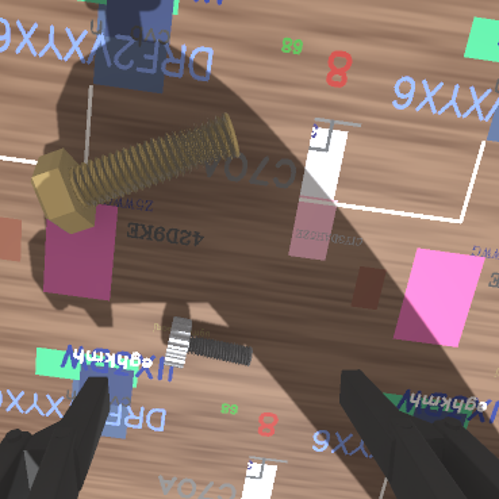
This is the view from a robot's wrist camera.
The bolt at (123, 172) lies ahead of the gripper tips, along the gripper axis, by 2.4 centimetres.
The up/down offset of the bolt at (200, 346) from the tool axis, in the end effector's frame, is 0.4 centimetres up.
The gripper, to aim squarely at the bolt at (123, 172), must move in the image up.
